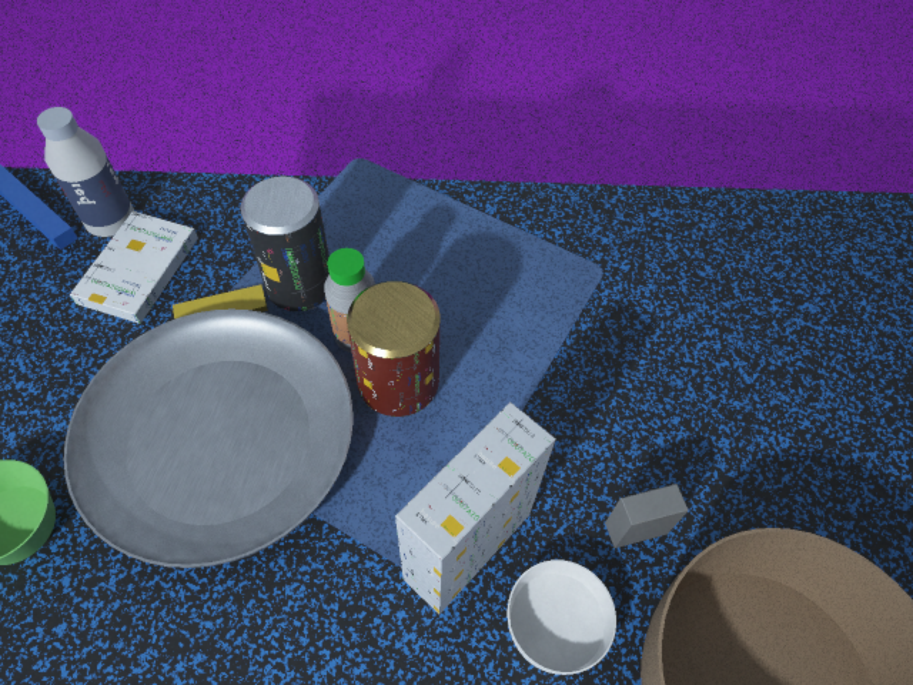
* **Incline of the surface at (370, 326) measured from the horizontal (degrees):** 0°
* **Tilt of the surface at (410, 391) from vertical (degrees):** 0°
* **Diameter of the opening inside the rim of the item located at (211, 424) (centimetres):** 23.1 cm
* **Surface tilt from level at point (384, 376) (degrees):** 90°
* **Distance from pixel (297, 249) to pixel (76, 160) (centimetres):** 23.5 cm
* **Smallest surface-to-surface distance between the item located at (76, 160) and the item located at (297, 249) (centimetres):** 16.8 cm
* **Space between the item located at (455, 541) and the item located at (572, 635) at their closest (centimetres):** 2.9 cm
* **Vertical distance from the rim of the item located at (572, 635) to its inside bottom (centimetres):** 2.3 cm
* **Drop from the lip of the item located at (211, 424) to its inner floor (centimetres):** 2.5 cm
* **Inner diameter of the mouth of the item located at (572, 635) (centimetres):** 7.8 cm
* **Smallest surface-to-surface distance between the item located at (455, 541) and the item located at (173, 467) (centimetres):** 8.4 cm
